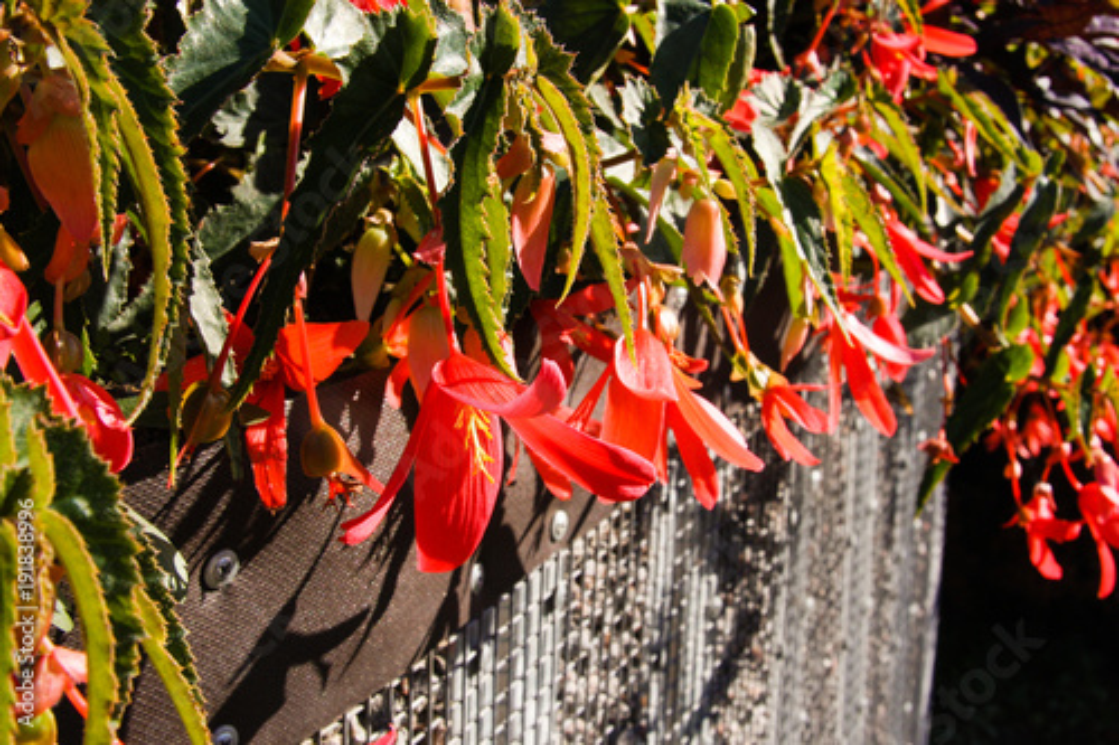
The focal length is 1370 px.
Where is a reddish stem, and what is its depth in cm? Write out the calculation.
Position in the image: (294, 139)
Edges: (280, 222), (301, 68)
Size in pixels = sqrt((301 - 280)^2 + (222 - 68)^2) = 155 px
True size ≈ 4.1 cm
Distance from the camera = focal length * true size / size in pixels = 1370 * 4.1 / 155 = 36.2 cm
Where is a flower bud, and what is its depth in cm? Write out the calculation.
Position in the image: (61, 155)
Edges: (43, 79), (81, 242)
Size in pixels = sqrt((81 - 43)^2 + (242 - 79)^2) = 167 px
True size ≈ 3.6 cm
Distance from the camera = focal length * true size / size in pixels = 1370 * 3.6 / 167 = 29.5 cm
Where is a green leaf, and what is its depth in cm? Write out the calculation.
Position in the image: (155, 233)
Edges: (115, 81), (142, 408)
Size in pixels = sqrt((142 - 115)^2 + (408 - 81)^2) = 328 px
True size ≈ 7.1 cm
Distance from the camera = focal length * true size / size in pixels = 1370 * 7.1 / 328 = 29.7 cm
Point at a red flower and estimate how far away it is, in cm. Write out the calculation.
Position in the image: (480, 457)
Edges: (343, 524), (636, 455)
Size in pixels = sqrt((636 - 343)^2 + (524 - 455)^2) = 301 px
True size ≈ 7.4 cm
Distance from the camera = focal length * true size / size in pixels = 1370 * 7.4 / 301 = 33.7 cm
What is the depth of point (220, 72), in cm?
34.8
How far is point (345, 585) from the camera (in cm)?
43.0
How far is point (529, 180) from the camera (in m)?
0.345
